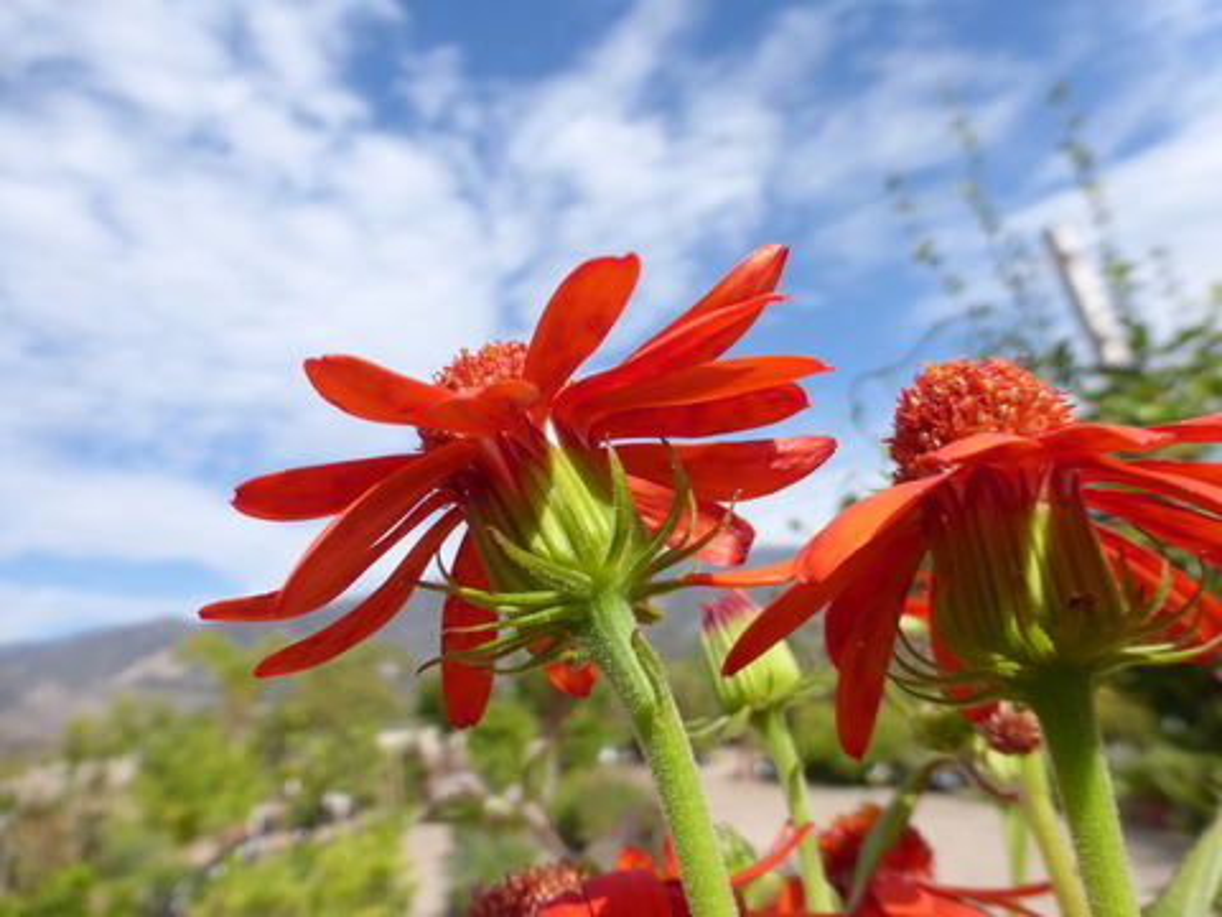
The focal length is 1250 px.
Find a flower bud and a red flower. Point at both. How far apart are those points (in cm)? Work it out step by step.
Flower bud: pixel (752, 676), depth ≈ 12.7 cm
Red flower: pixel (512, 436), depth ≈ 9.7 cm
Gap across the image ≈ 3.2 cm
Depth gap = 12.7 - 9.7 = 3.0 cm
Straight-line distance = √(gap across the image² + depth gap²) = √(3.2² + 3.0²) = 4.4 cm
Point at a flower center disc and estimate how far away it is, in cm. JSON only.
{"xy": [971, 408], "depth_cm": 10.0}
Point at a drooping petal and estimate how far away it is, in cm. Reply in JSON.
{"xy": [703, 383], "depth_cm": 9.1}
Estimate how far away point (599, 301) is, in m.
0.092
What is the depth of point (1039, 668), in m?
0.084
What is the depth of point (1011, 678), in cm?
8.4
